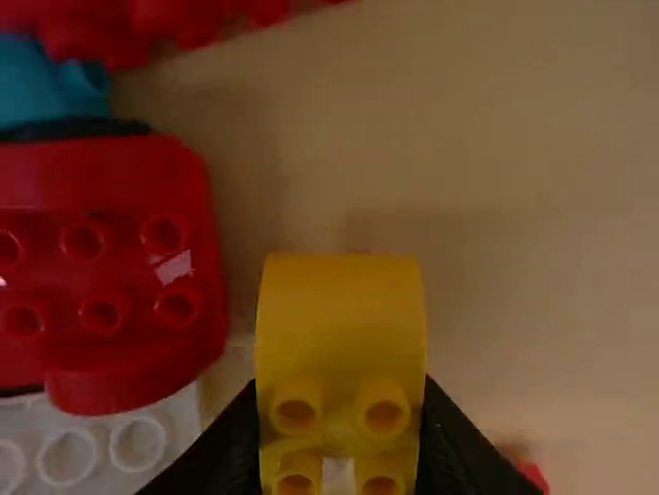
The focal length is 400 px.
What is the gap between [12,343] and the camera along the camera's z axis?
0.08 m

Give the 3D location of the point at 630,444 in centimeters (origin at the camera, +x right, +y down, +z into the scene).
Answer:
(8.7, 5.7, 11.8)

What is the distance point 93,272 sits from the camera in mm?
79

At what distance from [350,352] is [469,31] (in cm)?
7.4

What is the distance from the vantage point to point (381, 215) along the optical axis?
0.333 feet

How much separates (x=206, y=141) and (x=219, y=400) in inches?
2.90

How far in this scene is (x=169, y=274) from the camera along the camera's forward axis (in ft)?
0.27

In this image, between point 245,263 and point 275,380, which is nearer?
point 275,380

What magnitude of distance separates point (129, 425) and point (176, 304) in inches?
1.92

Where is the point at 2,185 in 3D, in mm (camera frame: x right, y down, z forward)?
(-61, -12, 72)

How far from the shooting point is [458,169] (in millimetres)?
98

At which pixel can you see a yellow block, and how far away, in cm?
(340, 321), 7.4 cm

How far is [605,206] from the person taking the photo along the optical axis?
9.9 centimetres

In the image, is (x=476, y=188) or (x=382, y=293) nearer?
(x=382, y=293)

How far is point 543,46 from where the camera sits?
0.09 m

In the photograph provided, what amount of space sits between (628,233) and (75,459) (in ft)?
0.52

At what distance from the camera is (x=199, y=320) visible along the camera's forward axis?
85 millimetres
